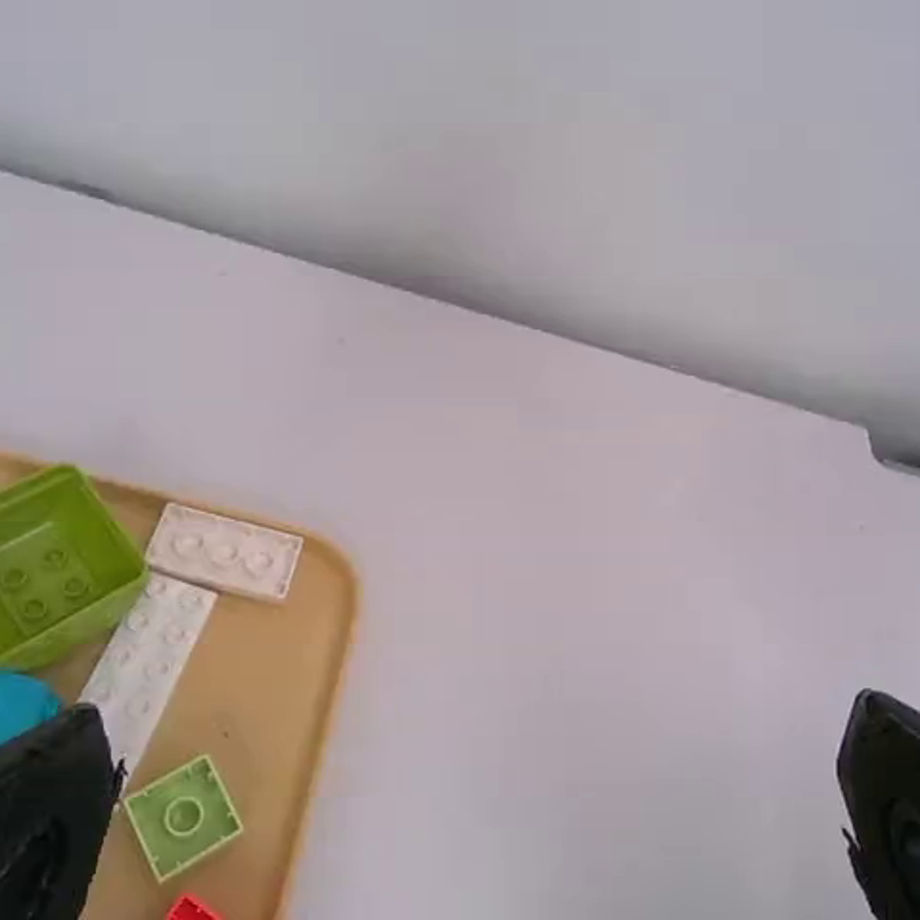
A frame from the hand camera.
The side offset from the fingertips to the green open box at (37, 568) works out to 17.9 cm left.
Along where the gripper points, the separation between its tips and the green open box at (37, 568) is 18.6 cm.
